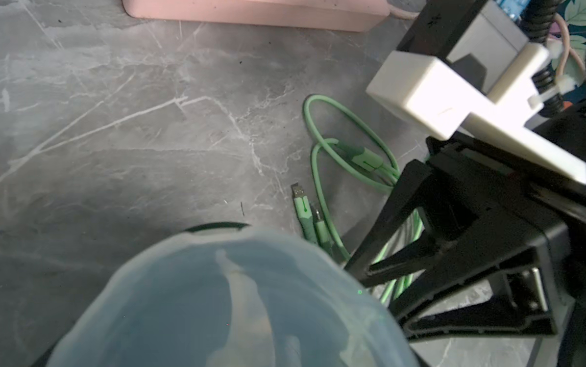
Operator: Using depth, how far is the spot at (96, 142) from the spot at (11, 347) in m? Return JSON.
Robot: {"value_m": 0.093}
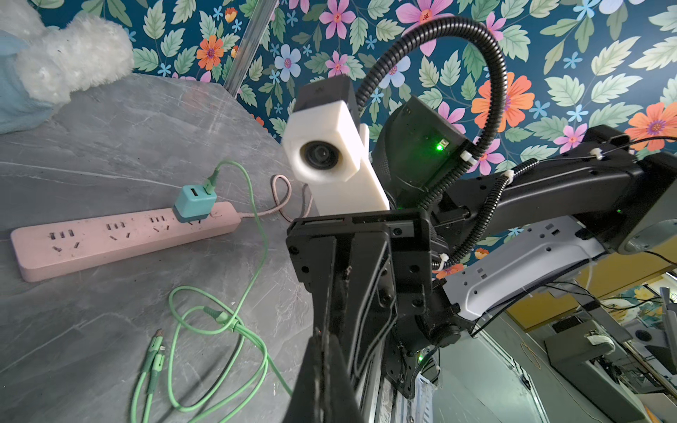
Operator: Using depth, how far is the spot at (557, 57) from the spot at (66, 232) in m? Return JSON.
Robot: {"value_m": 0.855}
